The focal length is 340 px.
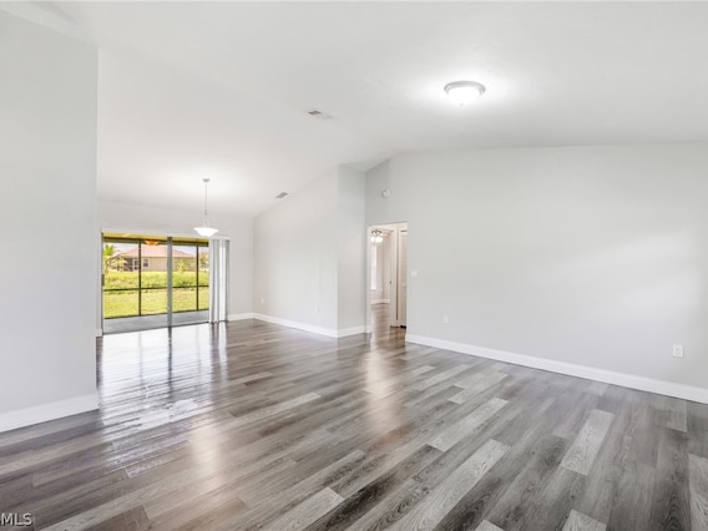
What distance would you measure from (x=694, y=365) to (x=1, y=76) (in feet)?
22.4

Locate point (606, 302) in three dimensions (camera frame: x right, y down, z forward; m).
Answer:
(2.93, 0.43, 4.11)

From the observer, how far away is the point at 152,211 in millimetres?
6997

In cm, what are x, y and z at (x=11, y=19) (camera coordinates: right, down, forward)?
(-273, -196, 265)

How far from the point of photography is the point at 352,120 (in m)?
4.29

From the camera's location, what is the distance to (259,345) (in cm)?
560

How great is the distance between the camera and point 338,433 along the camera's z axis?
273 cm

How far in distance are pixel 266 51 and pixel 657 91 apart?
3083 millimetres

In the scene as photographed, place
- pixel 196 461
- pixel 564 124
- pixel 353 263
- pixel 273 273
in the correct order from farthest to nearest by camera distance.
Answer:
1. pixel 273 273
2. pixel 353 263
3. pixel 564 124
4. pixel 196 461

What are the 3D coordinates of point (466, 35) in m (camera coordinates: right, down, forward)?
(0.75, -1.54, 2.33)

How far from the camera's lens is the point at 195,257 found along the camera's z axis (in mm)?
8662

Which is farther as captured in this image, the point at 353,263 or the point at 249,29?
the point at 353,263

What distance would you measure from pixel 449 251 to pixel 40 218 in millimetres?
4953

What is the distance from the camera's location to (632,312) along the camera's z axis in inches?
156

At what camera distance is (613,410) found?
10.9ft

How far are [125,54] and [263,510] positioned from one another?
3.87 metres

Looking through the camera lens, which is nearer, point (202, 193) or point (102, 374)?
point (102, 374)

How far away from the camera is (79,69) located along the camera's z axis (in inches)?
118

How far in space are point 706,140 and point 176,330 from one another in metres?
8.25

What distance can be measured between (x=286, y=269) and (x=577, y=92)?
595 cm

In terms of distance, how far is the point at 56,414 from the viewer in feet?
9.37

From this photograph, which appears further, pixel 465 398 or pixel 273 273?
pixel 273 273

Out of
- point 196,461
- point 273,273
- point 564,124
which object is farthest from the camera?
point 273,273
